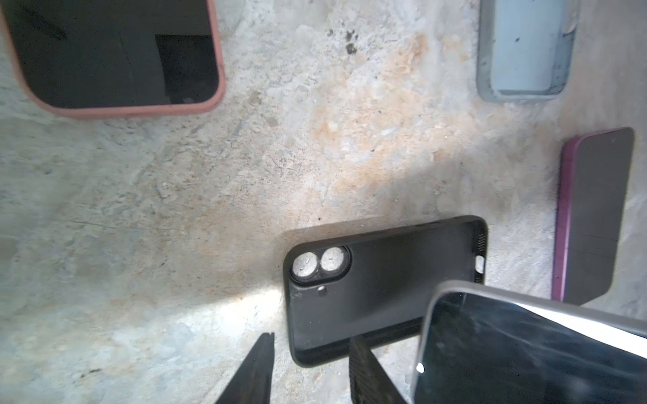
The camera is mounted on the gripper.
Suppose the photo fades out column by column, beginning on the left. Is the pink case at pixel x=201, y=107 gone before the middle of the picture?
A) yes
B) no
A) yes
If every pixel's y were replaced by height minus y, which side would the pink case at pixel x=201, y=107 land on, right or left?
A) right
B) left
B) left
